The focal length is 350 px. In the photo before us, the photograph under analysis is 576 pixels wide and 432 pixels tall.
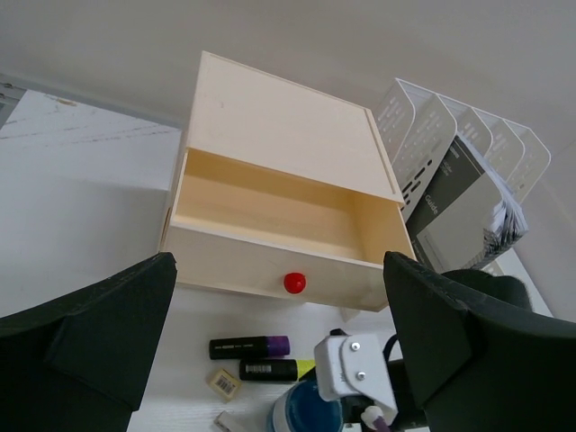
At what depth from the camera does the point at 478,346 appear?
0.075 m

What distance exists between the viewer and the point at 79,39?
21.63 inches

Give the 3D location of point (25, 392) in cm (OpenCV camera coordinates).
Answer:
(-5.2, 3.4, 6.8)

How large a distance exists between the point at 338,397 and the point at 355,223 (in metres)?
0.227

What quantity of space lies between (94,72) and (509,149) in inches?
28.11

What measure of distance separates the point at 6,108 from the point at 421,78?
2.303ft

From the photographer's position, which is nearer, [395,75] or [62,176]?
[62,176]

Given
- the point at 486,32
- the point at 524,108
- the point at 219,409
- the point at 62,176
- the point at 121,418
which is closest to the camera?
the point at 121,418

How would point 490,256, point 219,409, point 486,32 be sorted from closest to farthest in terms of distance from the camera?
point 219,409 → point 490,256 → point 486,32

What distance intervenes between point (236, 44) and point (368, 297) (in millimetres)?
468

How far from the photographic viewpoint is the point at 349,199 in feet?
1.461

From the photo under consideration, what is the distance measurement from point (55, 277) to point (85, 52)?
1.238ft

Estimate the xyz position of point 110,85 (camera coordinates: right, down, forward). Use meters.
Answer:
(-0.316, -0.239, 0.612)

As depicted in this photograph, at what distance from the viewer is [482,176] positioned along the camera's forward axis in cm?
46.4

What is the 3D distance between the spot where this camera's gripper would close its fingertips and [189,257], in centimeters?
13.6

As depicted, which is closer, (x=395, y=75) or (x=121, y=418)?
(x=121, y=418)

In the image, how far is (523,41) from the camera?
61.7cm

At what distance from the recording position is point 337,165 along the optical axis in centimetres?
36.0

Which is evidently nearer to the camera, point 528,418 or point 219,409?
point 528,418

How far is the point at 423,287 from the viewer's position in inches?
4.13

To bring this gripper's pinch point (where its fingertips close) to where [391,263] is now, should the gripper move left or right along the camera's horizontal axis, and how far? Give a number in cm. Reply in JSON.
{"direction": "right", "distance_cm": 4.6}

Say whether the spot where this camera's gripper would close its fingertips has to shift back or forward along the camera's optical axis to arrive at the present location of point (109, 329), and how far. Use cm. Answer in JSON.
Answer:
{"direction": "back", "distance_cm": 5.2}

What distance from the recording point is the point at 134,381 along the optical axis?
0.113 m

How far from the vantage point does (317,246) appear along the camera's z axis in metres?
0.381

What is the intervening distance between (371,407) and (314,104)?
1.059 ft

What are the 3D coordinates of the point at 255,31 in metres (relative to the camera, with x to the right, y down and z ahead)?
(-0.057, -0.305, 0.564)

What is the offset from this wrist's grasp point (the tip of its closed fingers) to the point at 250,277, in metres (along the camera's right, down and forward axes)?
(-0.027, 0.031, 0.143)
